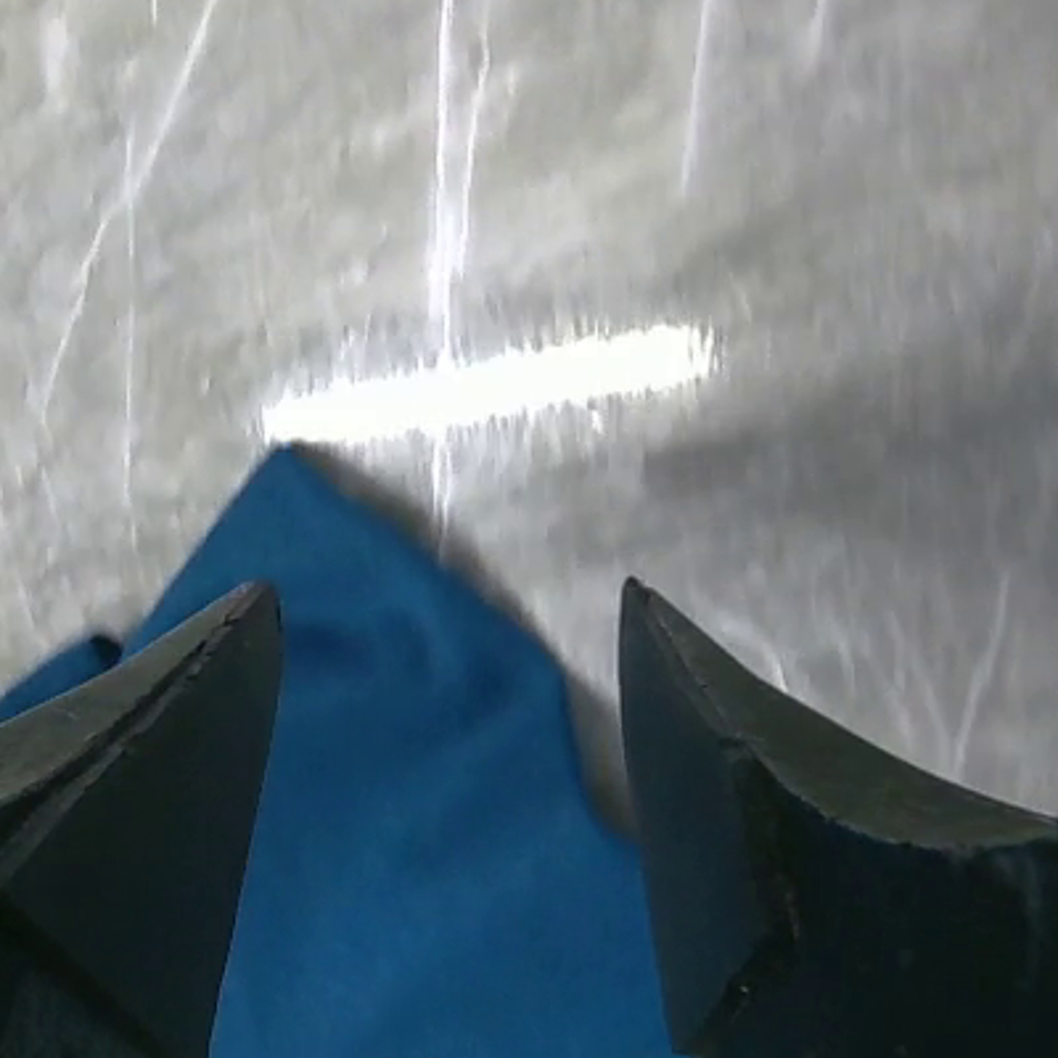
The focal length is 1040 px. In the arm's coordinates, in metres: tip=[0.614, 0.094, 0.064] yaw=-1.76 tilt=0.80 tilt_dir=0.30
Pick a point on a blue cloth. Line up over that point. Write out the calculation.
Blue cloth: pixel (445, 958)
Where the gripper would land: (556, 544)
Error right in the picture ~ -0.023 m
Error up in the picture ~ -0.090 m
Picture right, in the arm's axes = (cos(yaw), sin(yaw)) = (cos(-1.76), sin(-1.76)) = (-0.188, -0.982)
Picture up, in the arm's axes = (-sin(yaw), cos(yaw)) = (0.982, -0.188)
Move = error right * picture right + error up * picture up = -0.023 * (-0.188, -0.982) + (-0.090) * (0.982, -0.188) = (-0.084, 0.040) m
Goal = tip + move = (0.614, 0.094) + (-0.084, 0.040) = (0.530, 0.134) m
Length of the move = sqrt((-0.084)**2 + 0.040**2) = 0.093 m
Already lined up (within 0.02 m)? 0.093 >= 0.02, so no
